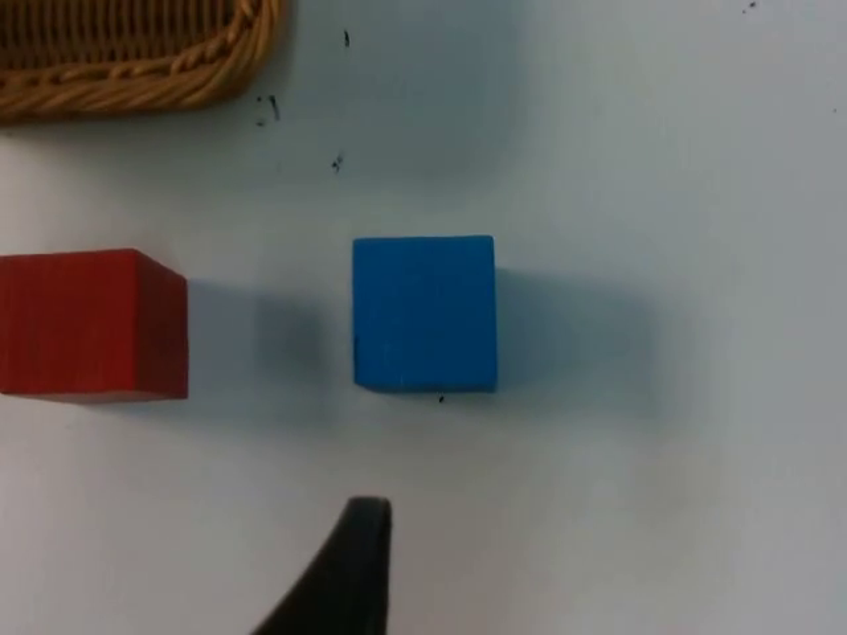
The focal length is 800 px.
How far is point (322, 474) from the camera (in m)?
0.320
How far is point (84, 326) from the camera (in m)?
0.281
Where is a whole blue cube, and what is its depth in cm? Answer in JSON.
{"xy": [425, 298], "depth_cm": 27.6}
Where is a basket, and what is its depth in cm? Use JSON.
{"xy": [195, 52], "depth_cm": 30.6}
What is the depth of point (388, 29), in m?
0.345
